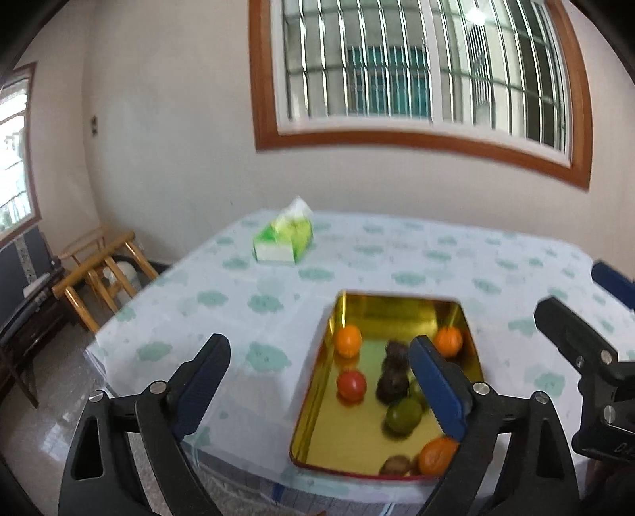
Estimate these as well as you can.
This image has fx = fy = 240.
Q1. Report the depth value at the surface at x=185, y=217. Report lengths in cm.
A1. About 128.3 cm.

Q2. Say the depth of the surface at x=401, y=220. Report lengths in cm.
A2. About 70.5 cm.

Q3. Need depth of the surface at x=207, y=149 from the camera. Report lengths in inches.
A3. About 40.3 in.

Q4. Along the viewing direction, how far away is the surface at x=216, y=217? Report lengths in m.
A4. About 1.204 m.

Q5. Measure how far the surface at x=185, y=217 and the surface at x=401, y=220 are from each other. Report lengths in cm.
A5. About 120.6 cm.

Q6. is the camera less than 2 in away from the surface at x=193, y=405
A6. No.

